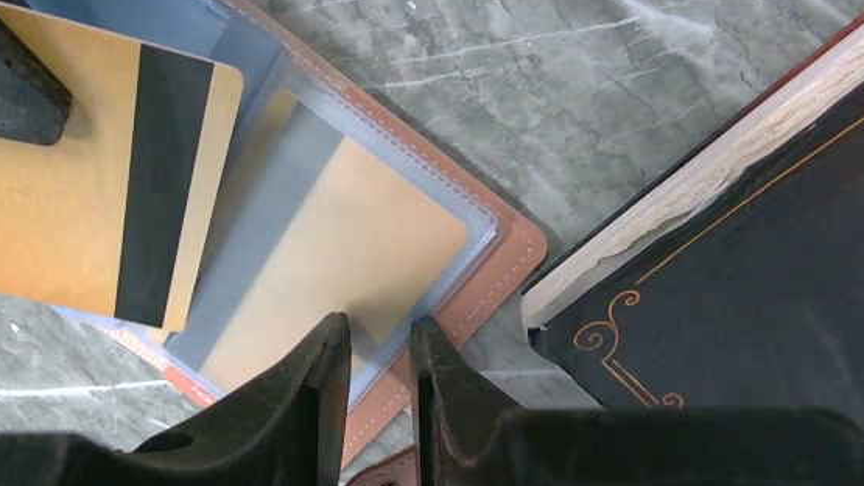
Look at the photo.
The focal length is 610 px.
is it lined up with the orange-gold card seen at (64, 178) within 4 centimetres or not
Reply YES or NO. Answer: NO
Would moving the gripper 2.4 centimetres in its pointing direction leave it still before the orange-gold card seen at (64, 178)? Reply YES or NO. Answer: NO
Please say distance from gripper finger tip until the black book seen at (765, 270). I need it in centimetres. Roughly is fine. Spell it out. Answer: eight centimetres
